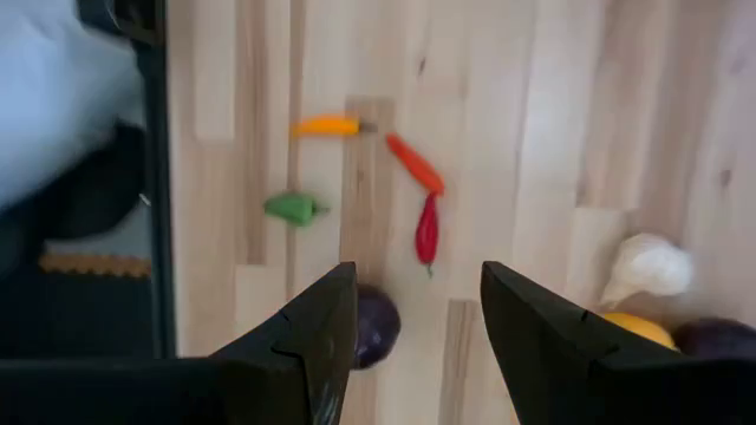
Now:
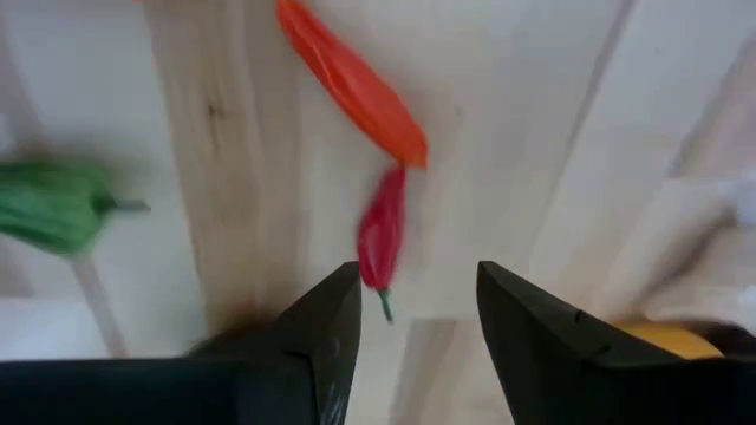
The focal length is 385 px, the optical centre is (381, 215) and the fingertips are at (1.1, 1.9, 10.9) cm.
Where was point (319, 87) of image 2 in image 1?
[400, 164]
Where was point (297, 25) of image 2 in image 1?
[393, 143]
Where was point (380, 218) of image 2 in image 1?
[425, 221]
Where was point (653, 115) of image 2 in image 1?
[553, 174]
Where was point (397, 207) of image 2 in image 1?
[433, 217]
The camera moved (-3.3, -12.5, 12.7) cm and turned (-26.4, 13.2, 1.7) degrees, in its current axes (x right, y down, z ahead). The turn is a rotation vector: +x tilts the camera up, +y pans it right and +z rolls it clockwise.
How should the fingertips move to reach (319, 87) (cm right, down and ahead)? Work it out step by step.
Same point in image 1: (400, 164)
Lens distortion: small
With the camera's turn undone = (400, 164) rotated by (26.4, -13.2, -1.7) degrees = (299, -47)
Shift in y = -47 - 87 = -134 px
Pixels from centre = -47 - 215 = -262 px
Depth = (focal length * move down - pixels from centre * move ahead) / shift = (385 * (-12.5) - (-262) * 12.7) / (-134) = (-4812.5 - (-3327.4)) / (-134) = -1485.1 / (-134) = 11.1 cm
Right of the camera = (x - centre x) * depth / focal length = (319 - 381) * 11.1 / 385 = -1.8 cm
Down from the camera = (y - centre y) * depth / focal length = (87 - 215) * 11.1 / 385 = -3.7 cm
From the fingertips = (right, down, depth) - fingertips = (-1.8, -3.7, 11.1) - (1.1, 1.9, 10.9) = (-2.9, -5.6, 0.2) cm
Would the fingertips close on that exact spot? no
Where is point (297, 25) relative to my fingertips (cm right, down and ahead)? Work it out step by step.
Same point in image 1: (393, 143)
Lens distortion: small
With the camera's turn undone = (393, 143) rotated by (26.4, -13.2, -1.7) degrees = (288, -80)
Shift in y = -80 - 25 = -105 px
Pixels from centre = -80 - 215 = -295 px
Depth = (focal length * move down - pixels from centre * move ahead) / shift = (385 * (-12.5) - (-295) * 12.7) / (-105) = (-4812.5 - (-3746.5)) / (-105) = -1066 / (-105) = 10.2 cm
Right of the camera = (x - centre x) * depth / focal length = (297 - 381) * 10.2 / 385 = -2.2 cm
Down from the camera = (y - centre y) * depth / focal length = (25 - 215) * 10.2 / 385 = -5.0 cm
From the fingertips = (right, down, depth) - fingertips = (-2.2, -5.0, 10.2) - (1.1, 1.9, 10.9) = (-3.3, -6.9, -0.7) cm
Would the fingertips close on that exact spot? no
